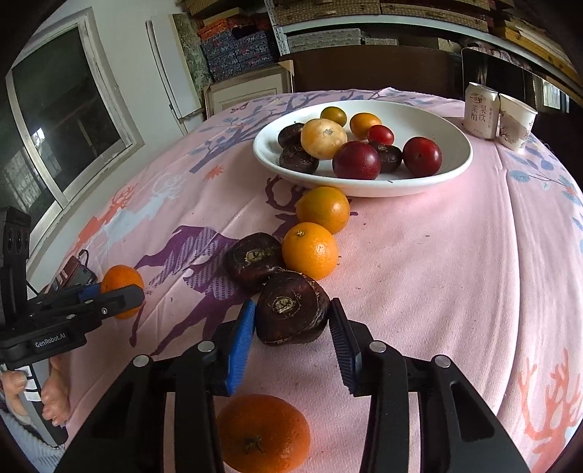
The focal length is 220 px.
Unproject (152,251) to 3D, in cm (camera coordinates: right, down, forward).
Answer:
(-15.4, 0.3, 21.1)

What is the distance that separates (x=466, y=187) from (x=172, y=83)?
1.566 metres

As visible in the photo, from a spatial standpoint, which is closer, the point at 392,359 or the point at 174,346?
the point at 392,359

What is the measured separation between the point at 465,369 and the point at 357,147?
0.566 feet

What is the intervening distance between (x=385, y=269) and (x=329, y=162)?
13.5 centimetres

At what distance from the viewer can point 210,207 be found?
23.3cm

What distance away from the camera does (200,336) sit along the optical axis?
13.8 centimetres

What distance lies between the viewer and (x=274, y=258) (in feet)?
0.477

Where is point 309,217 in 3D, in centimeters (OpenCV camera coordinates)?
(1.1, -2.2, 15.4)

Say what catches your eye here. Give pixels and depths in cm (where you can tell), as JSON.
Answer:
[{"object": "small orange", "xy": [310, 250], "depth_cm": 13.0}, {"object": "white bowl", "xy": [364, 182], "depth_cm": 14.5}, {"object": "dark brown fruit", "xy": [292, 307], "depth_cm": 11.3}, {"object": "paper cup", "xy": [516, 122]}, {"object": "can", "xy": [481, 111]}]

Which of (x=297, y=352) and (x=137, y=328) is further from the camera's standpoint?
(x=137, y=328)

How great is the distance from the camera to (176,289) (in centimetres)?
16.9

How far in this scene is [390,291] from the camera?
0.130 m

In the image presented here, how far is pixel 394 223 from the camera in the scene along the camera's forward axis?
164 millimetres

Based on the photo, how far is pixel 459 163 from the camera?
0.150m

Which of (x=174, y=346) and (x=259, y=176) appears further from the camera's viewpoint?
(x=259, y=176)

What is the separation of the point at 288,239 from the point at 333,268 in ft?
0.113

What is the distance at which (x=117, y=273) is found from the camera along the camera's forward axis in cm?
14.4
